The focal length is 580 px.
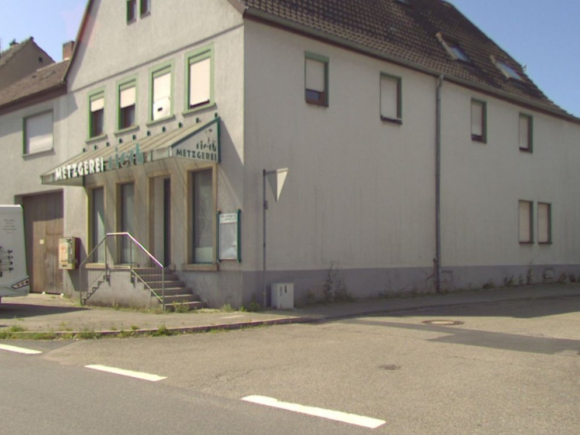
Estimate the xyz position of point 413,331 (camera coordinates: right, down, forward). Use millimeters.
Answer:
(2186, 1980, 10390)

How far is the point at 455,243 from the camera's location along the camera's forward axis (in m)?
19.3

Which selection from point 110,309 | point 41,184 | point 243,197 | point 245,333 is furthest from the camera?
point 41,184

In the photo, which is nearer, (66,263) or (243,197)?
(243,197)

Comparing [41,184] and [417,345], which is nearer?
[417,345]

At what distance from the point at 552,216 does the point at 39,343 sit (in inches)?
797

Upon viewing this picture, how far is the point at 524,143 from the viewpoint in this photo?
2273 centimetres

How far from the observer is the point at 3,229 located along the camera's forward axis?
49.5 ft

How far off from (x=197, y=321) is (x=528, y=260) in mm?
14999

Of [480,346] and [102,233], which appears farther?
[102,233]

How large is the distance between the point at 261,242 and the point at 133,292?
349cm

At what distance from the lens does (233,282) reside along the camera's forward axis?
13719mm

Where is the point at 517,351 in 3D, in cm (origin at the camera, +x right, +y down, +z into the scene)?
(325, 187, 847)

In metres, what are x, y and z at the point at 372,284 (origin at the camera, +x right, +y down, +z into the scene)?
(2.29, 1.83, 16.47)

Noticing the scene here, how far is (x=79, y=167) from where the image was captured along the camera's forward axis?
15870mm

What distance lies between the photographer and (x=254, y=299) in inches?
541

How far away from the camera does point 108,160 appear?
14.9 meters

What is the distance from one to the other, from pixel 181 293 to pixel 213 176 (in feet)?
10.3

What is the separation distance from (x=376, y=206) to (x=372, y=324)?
574 cm

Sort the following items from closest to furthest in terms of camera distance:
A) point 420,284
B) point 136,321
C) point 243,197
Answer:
point 136,321, point 243,197, point 420,284

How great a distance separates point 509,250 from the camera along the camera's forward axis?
70.2ft

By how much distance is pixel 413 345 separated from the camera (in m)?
8.96

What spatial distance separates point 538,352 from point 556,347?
1.59ft
